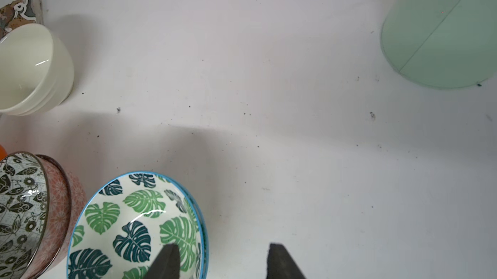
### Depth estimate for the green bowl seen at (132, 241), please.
Close to 23.7cm.

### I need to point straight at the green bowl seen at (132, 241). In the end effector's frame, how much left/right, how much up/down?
You'd move 8.6cm left and 11.8cm down.

